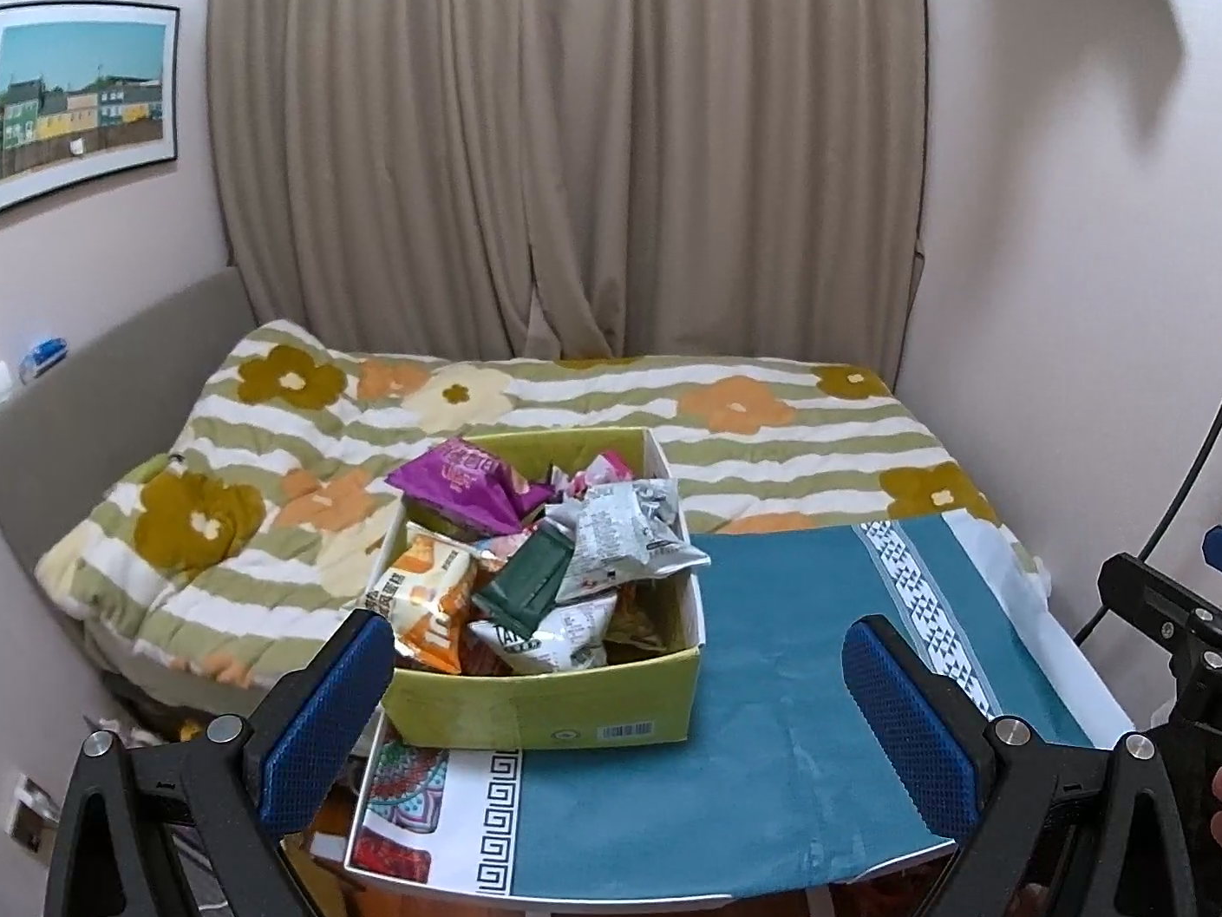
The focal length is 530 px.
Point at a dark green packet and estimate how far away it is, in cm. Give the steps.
Pixel: (531, 581)
Edges: (509, 559), (555, 602)
Apparent size = √((555 - 509)² + (602 - 559)²) = 63 px
Real size ≈ 5.2 cm
Distance from the camera = focal length · real size / apparent size = 530 · 5.2 / 63 = 43.7 cm
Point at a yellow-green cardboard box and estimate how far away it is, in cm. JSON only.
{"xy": [552, 707], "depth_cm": 36.6}
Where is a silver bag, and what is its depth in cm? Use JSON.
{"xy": [622, 533], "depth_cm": 41.1}
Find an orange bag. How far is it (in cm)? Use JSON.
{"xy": [431, 603], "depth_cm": 36.4}
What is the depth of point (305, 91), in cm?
107.0
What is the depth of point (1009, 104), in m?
0.820
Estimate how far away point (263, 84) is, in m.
1.024
